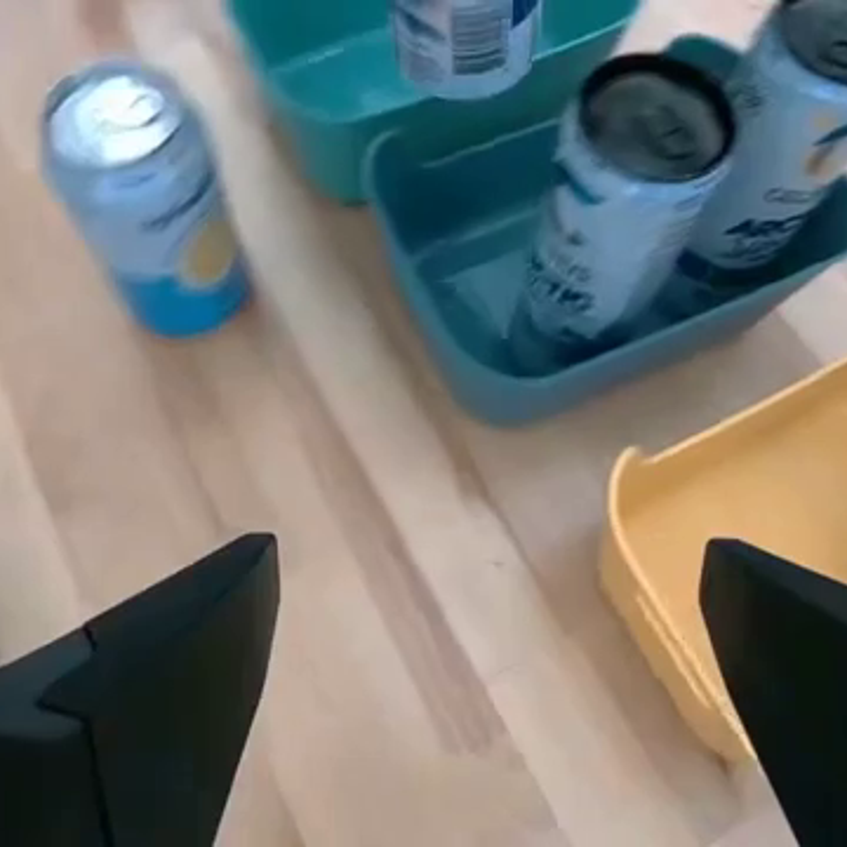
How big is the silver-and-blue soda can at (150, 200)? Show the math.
Real span ≈ 12.6 cm
Endpoints: (84, 68), (213, 327)
Apparent span = √((213 − 84)² + (327 − 68)²) = 289 px
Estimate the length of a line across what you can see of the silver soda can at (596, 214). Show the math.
Real span ≈ 5.1 cm
Endpoints: (544, 201), (685, 237)
Apparent span = √((685 − 544)² + (237 − 201)²) = 146 px
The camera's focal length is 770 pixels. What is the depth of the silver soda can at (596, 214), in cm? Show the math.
Depth = focal length × real span / apparent span = 770 × 5.1 / 146 = 26.9 cm
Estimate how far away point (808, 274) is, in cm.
32.5
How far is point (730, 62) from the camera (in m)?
0.369
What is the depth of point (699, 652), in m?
0.332
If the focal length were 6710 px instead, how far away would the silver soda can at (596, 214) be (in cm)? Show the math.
Depth = focal length × real span / apparent span = 6710 × 5.1 / 146 = 234.4 cm
